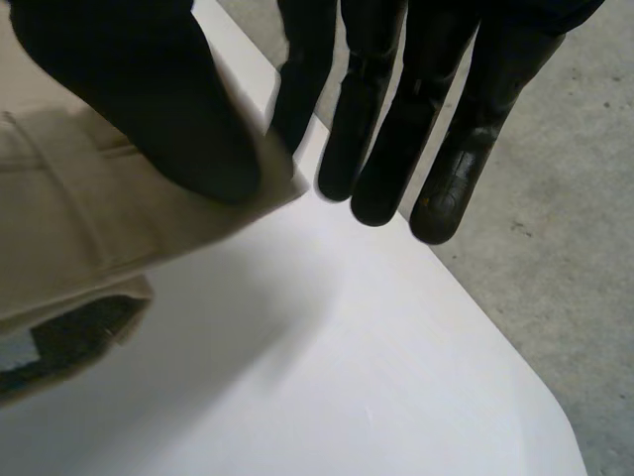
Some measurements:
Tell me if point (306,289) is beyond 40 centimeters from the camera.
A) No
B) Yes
A

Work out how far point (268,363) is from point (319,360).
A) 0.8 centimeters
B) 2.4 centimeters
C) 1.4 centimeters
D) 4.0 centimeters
D

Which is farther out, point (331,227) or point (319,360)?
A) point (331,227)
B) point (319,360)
A

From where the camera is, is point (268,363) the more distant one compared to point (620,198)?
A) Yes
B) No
B

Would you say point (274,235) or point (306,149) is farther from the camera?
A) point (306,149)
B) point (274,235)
A

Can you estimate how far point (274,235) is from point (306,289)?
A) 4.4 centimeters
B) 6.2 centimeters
A

